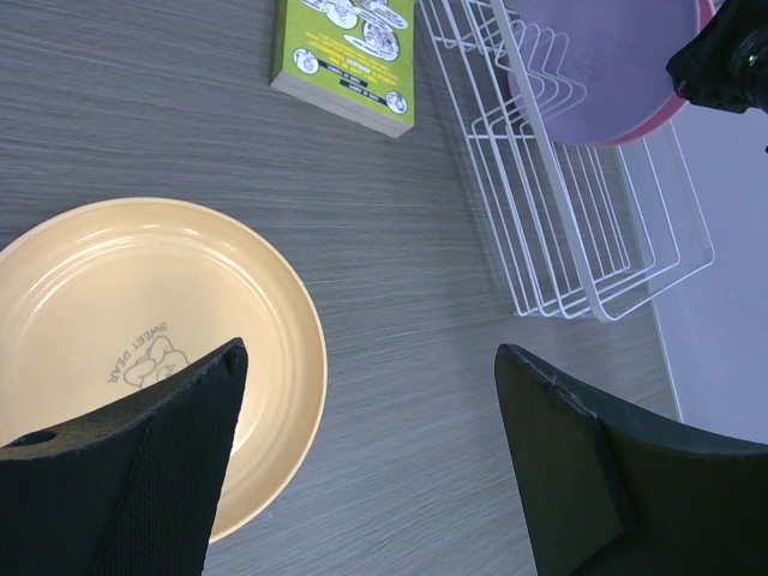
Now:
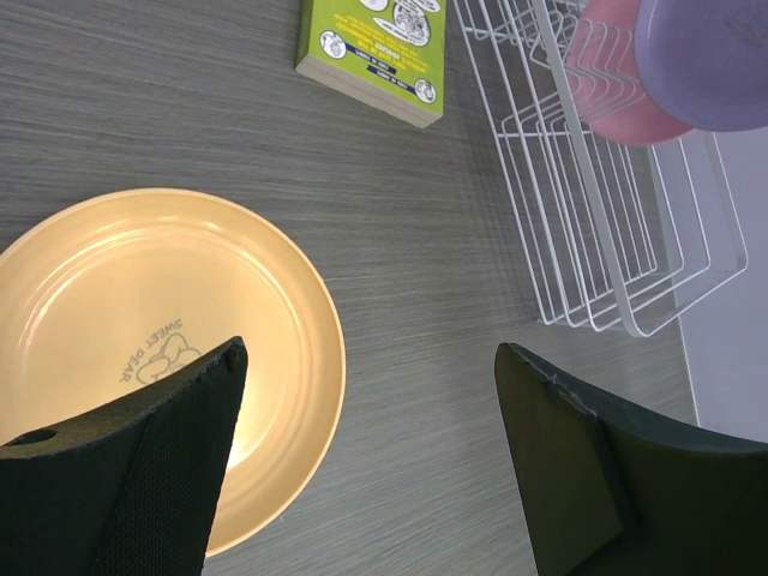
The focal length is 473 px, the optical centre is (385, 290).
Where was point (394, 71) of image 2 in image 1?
[365, 84]
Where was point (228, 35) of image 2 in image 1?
[205, 54]
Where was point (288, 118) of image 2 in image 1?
[265, 130]
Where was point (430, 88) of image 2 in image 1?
[400, 99]
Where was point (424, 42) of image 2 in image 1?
[393, 57]
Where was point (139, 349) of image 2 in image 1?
[126, 352]
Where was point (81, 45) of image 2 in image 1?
[64, 66]
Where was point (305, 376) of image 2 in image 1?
[288, 375]
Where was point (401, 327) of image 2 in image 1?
[381, 327]
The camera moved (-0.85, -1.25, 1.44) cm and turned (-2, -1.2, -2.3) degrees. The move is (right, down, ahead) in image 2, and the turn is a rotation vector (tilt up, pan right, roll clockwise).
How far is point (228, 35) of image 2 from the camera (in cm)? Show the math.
In image 1: (205, 54)
Lens distortion: small
With the camera's turn undone = (205, 54) rotated by (2, 1.2, 2.3) degrees = (223, 28)
Disparity in y = 28 - 35 = -7 px, too small to triangulate
Estimated depth ~ 33.4 cm
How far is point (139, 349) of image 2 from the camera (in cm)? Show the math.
In image 1: (126, 352)
Lens distortion: small
With the camera's turn undone = (126, 352) rotated by (2, 1.2, 2.3) degrees = (138, 325)
Disparity in y = 325 - 349 = -24 px
Pixels from centre = 325 - 290 = 35 px
Depth = (focal length * move down - pixels from centre * move ahead) / disparity = (473 * (-1.25) - 35 * 1.44) / (-24) = (-591.25 - 50.4) / (-24) = -641.65 / (-24) = 26.7 cm
